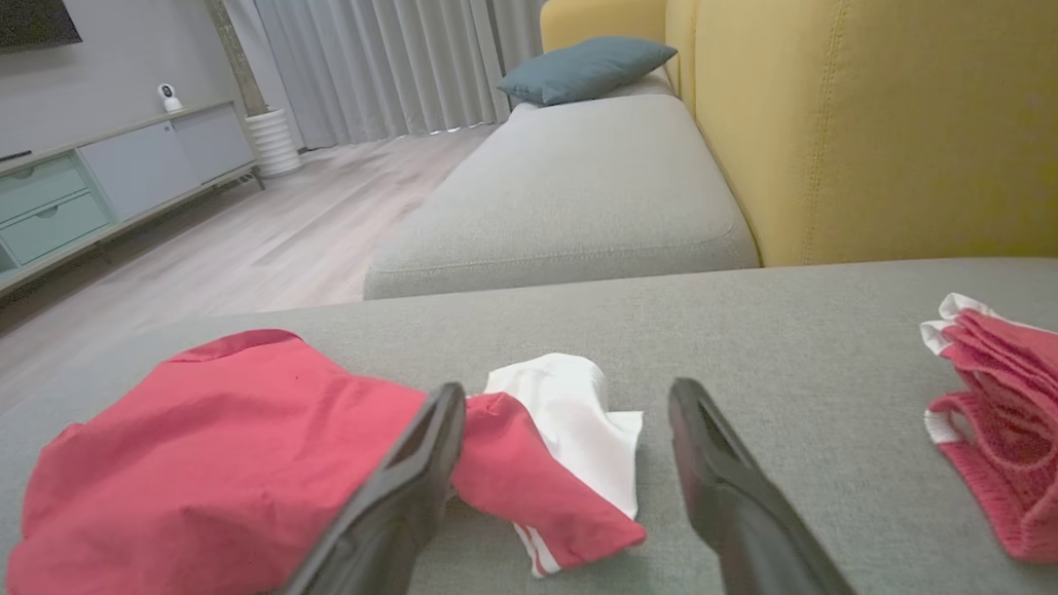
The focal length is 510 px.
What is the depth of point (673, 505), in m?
0.256
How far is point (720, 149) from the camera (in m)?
0.980
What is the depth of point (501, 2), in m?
3.272
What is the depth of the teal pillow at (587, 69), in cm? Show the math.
Actual size ~ 54.4 cm
Endpoints: (509, 95), (665, 45)
Size in pixels = sqrt((665 - 509)**2 + (95 - 45)**2) = 164 px
Depth = focal length * actual size / size in pixels = 510 * 54.4 / 164 = 169.2 cm
